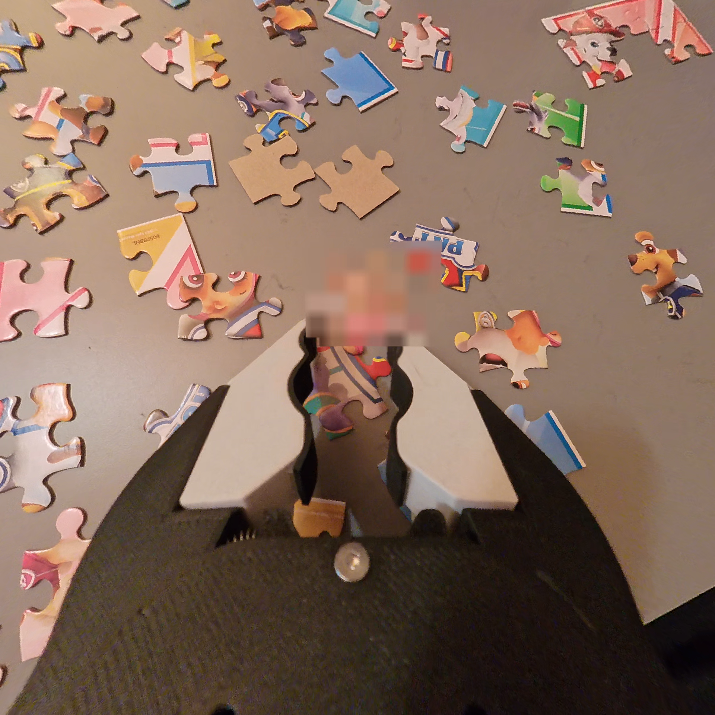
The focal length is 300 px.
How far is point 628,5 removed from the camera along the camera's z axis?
229 millimetres

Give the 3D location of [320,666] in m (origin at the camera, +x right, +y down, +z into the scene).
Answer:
(-0.005, 0.041, 0.040)

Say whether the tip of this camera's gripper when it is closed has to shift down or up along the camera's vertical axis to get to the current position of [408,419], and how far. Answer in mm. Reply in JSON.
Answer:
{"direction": "down", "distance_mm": 31}

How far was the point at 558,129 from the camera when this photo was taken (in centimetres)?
19.8

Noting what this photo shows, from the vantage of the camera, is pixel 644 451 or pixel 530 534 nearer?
pixel 530 534

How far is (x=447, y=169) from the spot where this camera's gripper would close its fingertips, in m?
0.119

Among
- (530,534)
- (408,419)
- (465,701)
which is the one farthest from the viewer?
(408,419)

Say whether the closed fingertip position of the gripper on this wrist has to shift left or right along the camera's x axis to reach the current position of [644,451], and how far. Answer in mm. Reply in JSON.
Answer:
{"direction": "right", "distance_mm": 148}

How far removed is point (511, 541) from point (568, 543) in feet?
0.035

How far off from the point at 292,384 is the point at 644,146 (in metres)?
0.281

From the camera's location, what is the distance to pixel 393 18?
0.207 metres

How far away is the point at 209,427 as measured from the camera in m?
0.080

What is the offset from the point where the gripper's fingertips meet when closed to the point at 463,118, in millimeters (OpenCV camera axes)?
(67, -139, 39)

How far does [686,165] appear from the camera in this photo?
7.88 inches

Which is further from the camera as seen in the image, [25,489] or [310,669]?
[25,489]

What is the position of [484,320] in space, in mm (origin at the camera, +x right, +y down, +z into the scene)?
(69, -20, 164)

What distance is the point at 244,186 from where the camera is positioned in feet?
0.551

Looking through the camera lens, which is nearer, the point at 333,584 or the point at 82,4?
the point at 333,584

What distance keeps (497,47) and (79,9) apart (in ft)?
0.885

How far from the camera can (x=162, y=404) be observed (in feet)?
0.459

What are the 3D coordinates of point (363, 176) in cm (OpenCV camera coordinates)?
(0.4, -10.6, 17.5)

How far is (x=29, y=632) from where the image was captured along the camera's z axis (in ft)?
0.384

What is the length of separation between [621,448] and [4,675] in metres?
0.282

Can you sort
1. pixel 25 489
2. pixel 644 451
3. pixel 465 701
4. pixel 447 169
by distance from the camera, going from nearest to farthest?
pixel 465 701 < pixel 25 489 < pixel 644 451 < pixel 447 169

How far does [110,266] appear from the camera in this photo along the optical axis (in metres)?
0.152

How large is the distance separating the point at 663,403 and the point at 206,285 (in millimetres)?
250

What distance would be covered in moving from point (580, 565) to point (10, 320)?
0.227m
